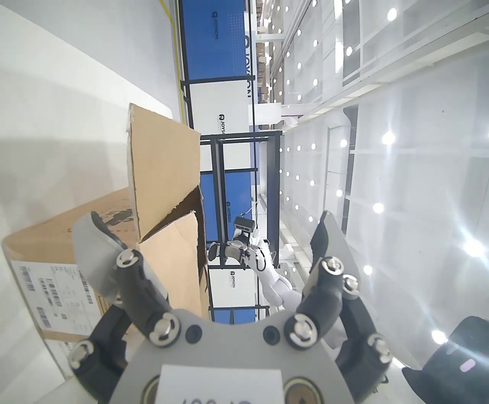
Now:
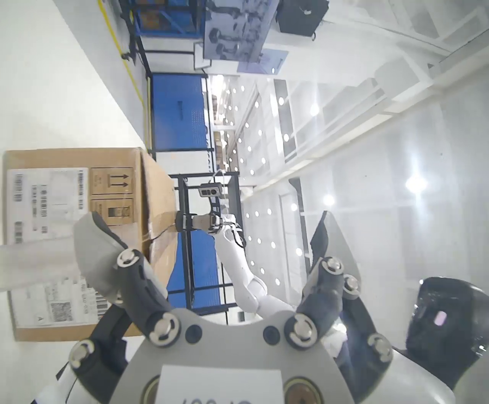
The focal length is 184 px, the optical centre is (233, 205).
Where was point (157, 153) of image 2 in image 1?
[191, 86]
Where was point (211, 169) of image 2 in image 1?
[250, 101]
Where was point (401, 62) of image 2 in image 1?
out of view
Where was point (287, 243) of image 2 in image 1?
[328, 183]
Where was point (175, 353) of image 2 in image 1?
on the gripper
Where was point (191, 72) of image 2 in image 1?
out of view
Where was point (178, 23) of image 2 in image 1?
out of view
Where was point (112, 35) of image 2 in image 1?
out of view
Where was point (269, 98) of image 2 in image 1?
out of view
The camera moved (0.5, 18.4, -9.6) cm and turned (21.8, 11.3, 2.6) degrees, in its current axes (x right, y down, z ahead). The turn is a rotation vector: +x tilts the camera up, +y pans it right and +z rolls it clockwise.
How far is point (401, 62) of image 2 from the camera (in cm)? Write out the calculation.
Match in image 1: out of view, so can't triangulate
Estimated depth ~ 320.2 cm
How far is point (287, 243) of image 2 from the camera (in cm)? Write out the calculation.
Match in image 1: (328, 183)
Lens distortion: small
Without the rotation = (328, 183) rotated by (-21.8, -11.3, -2.6) degrees = (288, 250)
Shift in y = 250 - 243 = 7 px, too small to triangulate
Estimated depth ~ 573.0 cm
